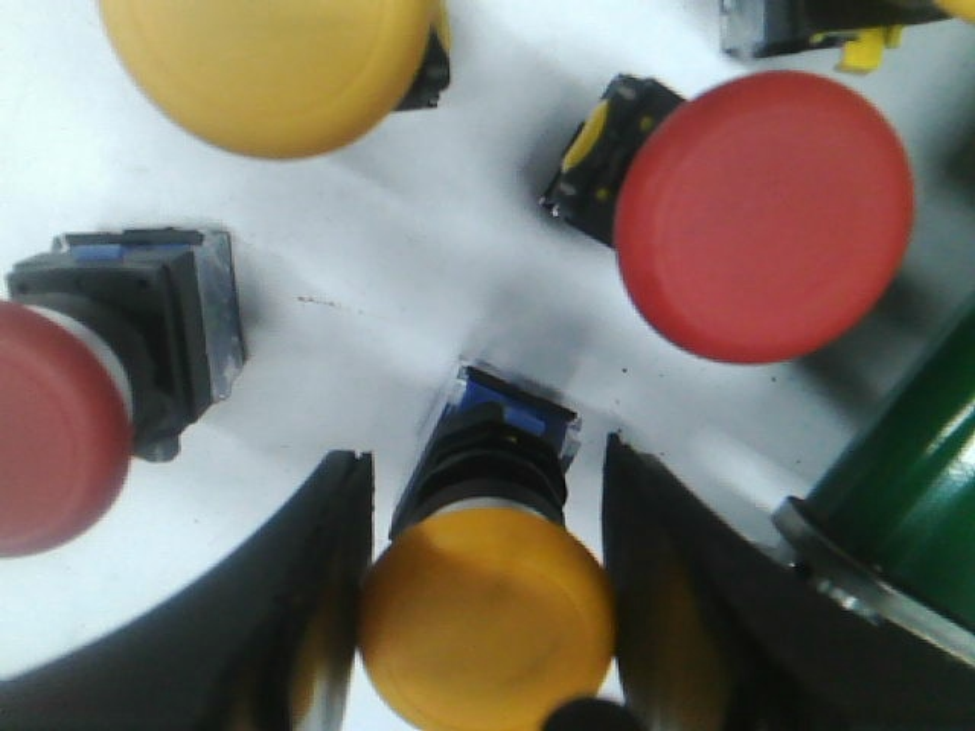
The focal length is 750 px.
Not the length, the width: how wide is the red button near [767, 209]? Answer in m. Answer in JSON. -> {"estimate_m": 0.038}
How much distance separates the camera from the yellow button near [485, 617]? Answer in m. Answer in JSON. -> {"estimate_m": 0.107}
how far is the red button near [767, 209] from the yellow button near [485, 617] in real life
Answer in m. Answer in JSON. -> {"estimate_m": 0.068}
